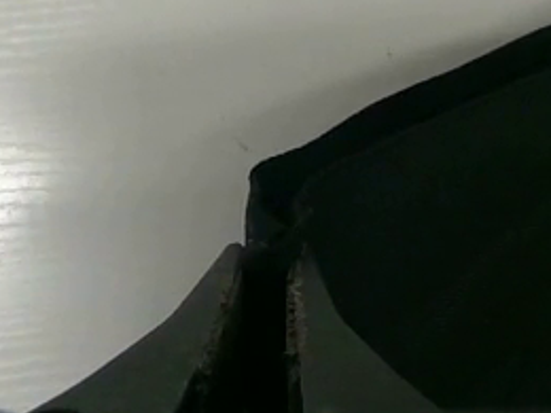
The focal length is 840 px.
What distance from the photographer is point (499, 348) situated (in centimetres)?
31.7

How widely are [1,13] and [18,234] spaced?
7.4 centimetres

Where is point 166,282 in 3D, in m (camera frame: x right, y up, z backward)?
(-0.038, -0.026, -0.292)

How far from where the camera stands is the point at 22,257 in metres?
0.281

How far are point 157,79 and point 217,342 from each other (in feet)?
0.658

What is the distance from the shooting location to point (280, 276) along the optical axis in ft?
0.435

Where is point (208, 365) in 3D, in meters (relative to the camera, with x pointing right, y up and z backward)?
(-0.007, -0.017, -0.092)

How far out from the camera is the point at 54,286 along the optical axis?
284 millimetres

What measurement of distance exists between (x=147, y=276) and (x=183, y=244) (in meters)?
0.016

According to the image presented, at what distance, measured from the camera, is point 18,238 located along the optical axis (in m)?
0.281

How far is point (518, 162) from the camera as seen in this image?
31.4 centimetres

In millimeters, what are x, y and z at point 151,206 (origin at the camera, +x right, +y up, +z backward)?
(-43, 0, -289)

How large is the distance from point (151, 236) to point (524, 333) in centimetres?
14.6

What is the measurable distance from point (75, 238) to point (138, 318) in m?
0.035

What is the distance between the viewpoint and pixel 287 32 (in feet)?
0.974

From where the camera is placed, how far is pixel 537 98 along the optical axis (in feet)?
1.029

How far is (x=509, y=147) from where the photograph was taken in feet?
1.027

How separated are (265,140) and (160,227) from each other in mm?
48
